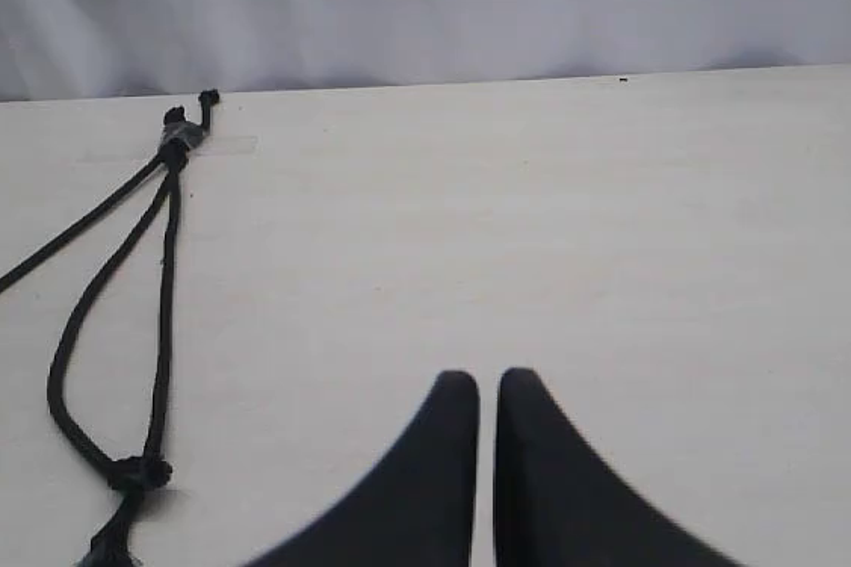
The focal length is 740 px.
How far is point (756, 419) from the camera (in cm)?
35.6
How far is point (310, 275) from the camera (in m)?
0.463
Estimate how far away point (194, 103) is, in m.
0.693
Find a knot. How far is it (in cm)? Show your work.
Pixel: (133, 472)
Endpoints: (109, 474), (171, 474)
Apparent size = 171 - 109 = 62 px
True size ≈ 2.9 cm
Depth = focal length · true size / apparent size = 740 · 2.9 / 62 = 34.6 cm
